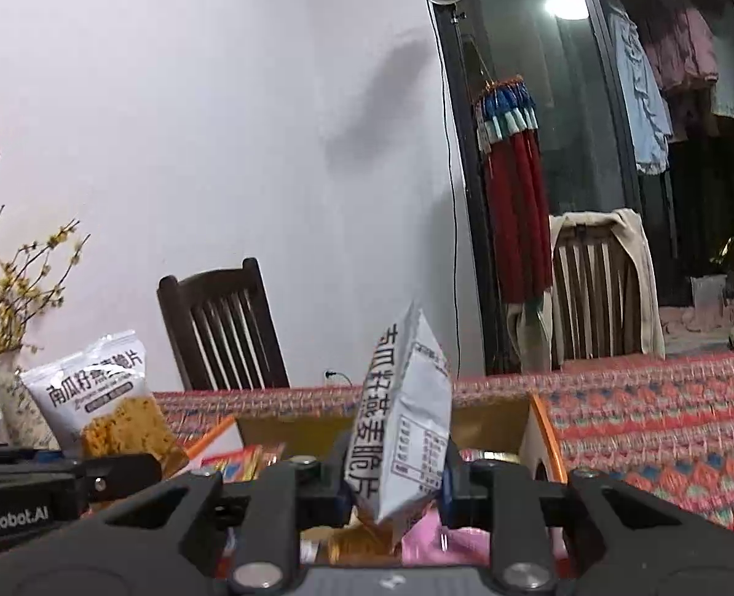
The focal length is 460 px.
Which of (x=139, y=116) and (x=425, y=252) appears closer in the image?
(x=139, y=116)

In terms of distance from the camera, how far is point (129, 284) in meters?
0.89

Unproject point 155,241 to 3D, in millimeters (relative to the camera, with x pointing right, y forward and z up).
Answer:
(-492, 984, 139)

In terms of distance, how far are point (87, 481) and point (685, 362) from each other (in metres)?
0.75

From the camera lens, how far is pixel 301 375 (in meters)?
1.60

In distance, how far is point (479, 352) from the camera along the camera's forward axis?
2.01 metres

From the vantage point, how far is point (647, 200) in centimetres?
285.2

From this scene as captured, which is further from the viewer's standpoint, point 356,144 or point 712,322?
point 712,322

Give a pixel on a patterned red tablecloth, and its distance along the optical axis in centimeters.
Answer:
(731, 431), 36.3 centimeters

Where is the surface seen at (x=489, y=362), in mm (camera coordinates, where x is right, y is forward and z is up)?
(552, 1999, -290)

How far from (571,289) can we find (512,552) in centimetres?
163.7

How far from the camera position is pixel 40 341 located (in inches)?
25.79

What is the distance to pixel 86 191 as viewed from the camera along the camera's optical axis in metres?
0.78

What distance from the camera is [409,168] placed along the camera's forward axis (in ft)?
6.39

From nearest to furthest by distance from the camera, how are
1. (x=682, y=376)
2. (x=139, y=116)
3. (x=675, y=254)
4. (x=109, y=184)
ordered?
1. (x=682, y=376)
2. (x=109, y=184)
3. (x=139, y=116)
4. (x=675, y=254)

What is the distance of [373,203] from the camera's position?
1.99 m

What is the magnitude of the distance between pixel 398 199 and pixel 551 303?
82.1cm

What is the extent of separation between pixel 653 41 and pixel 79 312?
10.623 ft
